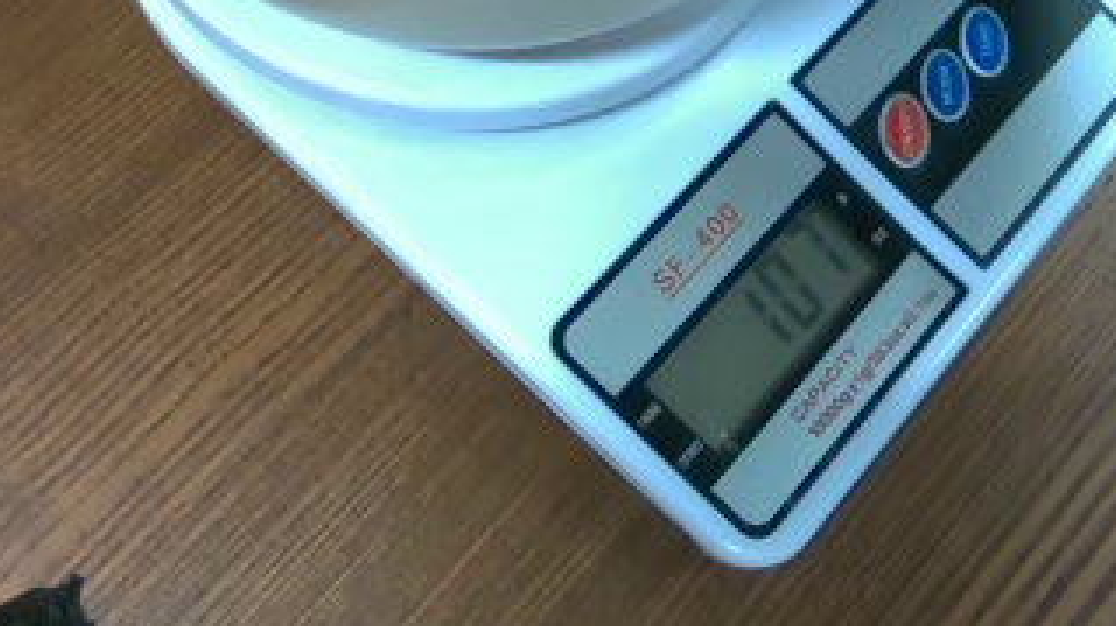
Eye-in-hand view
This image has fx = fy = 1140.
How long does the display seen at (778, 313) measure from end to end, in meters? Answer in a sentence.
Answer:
The overall length of the display seen at (778, 313) works out to 0.05 meters.
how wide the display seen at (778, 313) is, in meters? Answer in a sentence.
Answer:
A grasp on the display seen at (778, 313) requires a jaw opening of about 0.02 meters.
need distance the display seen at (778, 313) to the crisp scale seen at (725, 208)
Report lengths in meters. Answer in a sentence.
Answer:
The crisp scale seen at (725, 208) lies at a distance from the display seen at (778, 313) of about 0.02 meters.
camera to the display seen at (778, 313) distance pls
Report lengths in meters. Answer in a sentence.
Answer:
From the viewpoint of this photo, the display seen at (778, 313) is 0.22 meters away.
